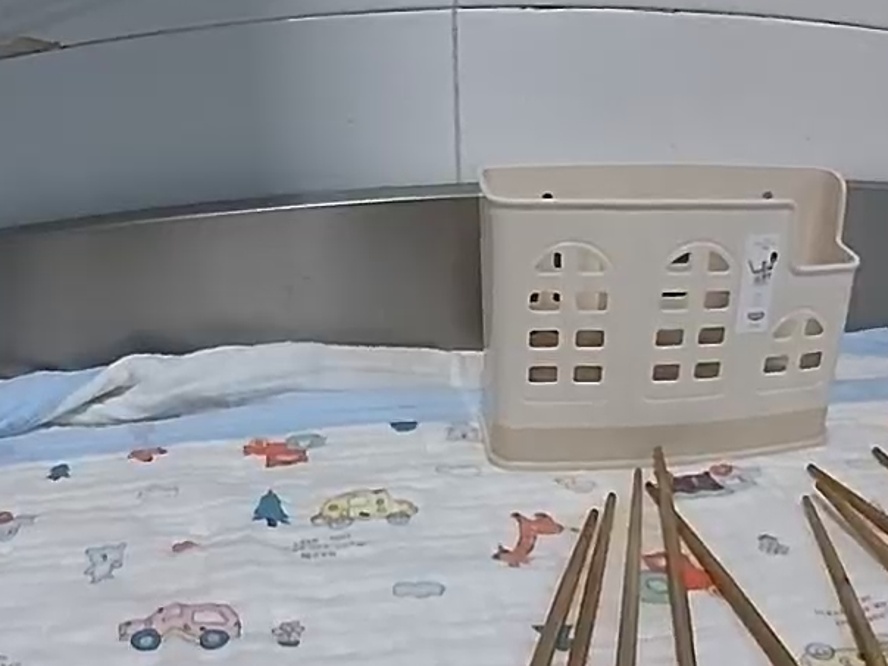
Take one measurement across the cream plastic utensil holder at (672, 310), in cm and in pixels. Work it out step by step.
Actual span ≈ 15.3 cm
Opposite edges: (668, 167), (672, 456)
Span in pixels = √((672 − 668)² + (456 − 167)²) = 289 px
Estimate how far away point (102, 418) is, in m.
0.52
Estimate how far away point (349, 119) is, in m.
0.51
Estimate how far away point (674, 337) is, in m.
0.43
